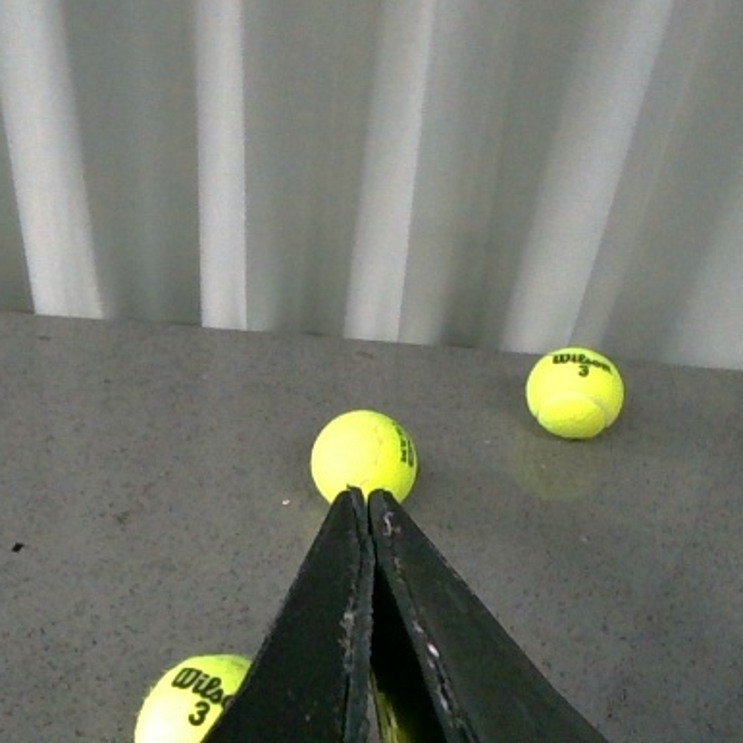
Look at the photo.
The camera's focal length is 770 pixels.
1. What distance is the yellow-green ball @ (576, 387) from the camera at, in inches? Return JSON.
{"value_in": 21.7}
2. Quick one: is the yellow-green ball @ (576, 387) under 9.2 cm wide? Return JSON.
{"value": true}
